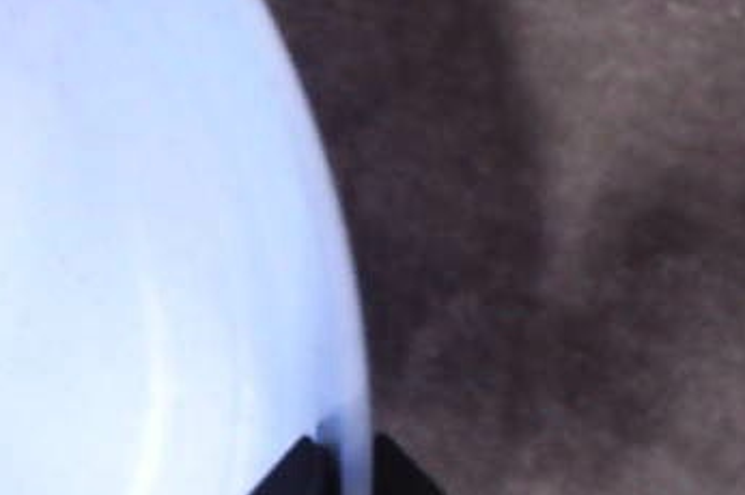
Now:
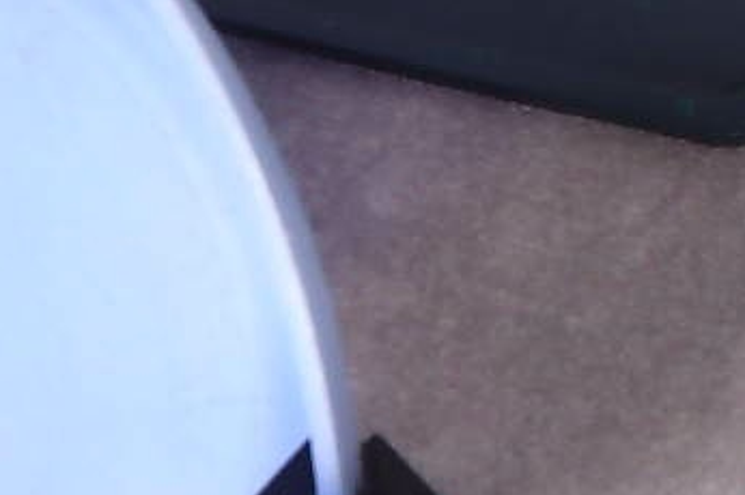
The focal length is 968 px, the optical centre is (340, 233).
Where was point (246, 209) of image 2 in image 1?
moved
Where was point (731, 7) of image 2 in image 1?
out of view
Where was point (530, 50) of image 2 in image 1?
out of view
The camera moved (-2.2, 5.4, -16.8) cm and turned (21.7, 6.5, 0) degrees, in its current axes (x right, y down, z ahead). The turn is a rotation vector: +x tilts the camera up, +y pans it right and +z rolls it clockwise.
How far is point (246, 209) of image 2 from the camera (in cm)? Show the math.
In image 1: it moved, so can't triangulate
Depth by eye ≈ 9.8 cm
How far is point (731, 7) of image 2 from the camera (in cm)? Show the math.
In image 1: out of view, so can't triangulate
Depth by eye ≈ 27.4 cm
